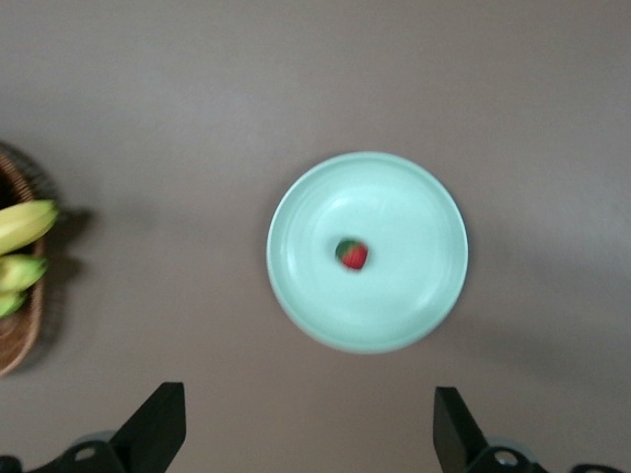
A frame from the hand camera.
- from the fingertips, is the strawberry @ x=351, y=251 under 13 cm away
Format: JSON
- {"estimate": false}
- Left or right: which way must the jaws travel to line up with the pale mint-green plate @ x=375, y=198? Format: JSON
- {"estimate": "right"}
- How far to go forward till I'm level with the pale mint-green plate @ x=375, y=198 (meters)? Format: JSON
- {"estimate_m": 0.273}
